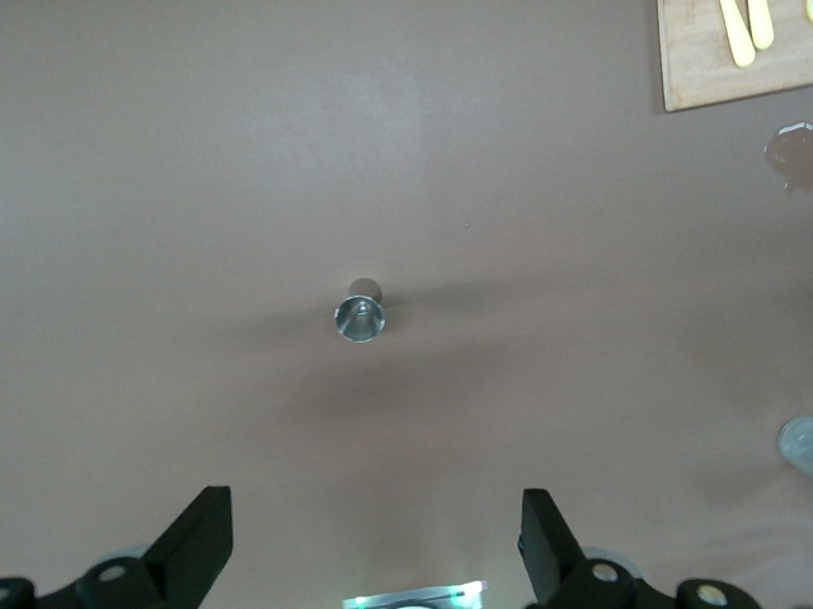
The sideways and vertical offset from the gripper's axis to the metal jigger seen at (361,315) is 40 millimeters left and 27 millimeters up.
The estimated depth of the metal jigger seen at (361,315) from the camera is 498 millimeters.
